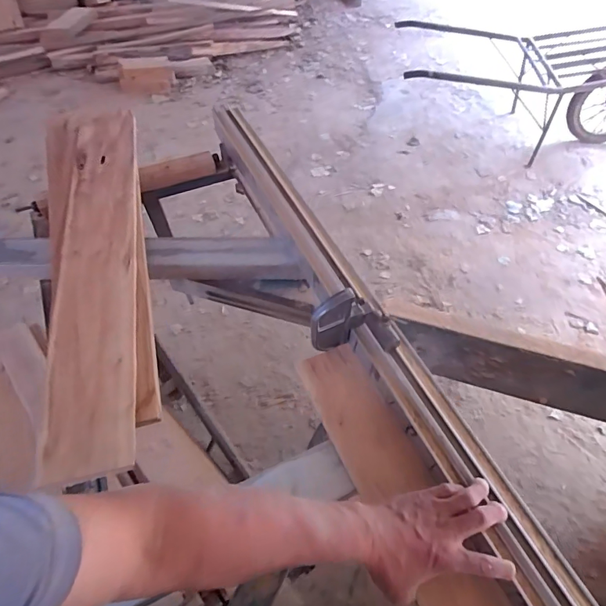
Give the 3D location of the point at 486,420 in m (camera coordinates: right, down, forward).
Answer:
(0.654, 0.420, 1.503)

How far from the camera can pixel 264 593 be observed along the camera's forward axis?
0.530 metres

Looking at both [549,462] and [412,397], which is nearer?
[412,397]

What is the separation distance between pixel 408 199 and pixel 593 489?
4.918 feet

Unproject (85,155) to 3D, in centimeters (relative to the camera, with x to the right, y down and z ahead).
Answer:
(-48.2, -32.6, 93.3)

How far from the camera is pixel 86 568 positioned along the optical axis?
0.308m

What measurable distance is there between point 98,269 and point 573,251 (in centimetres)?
208.1

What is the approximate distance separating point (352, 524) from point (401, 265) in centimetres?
164.4

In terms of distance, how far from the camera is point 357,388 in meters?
0.625

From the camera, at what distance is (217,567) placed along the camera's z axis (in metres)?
0.366

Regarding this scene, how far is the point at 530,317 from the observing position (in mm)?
1759

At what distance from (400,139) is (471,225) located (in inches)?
32.63

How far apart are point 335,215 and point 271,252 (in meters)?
1.479

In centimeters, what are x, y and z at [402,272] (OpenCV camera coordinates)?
(45.8, -14.0, 193.3)

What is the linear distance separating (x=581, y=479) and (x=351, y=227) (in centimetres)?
145.3

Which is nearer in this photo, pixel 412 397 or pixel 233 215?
pixel 412 397

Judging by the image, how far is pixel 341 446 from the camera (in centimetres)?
58.7

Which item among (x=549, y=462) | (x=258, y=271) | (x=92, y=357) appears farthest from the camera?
(x=549, y=462)

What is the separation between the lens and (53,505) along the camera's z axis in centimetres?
30.0

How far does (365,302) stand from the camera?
647mm

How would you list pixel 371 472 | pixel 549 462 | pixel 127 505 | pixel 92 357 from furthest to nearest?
pixel 549 462, pixel 92 357, pixel 371 472, pixel 127 505

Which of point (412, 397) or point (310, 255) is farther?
point (310, 255)

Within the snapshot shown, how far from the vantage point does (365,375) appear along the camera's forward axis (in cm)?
63.3
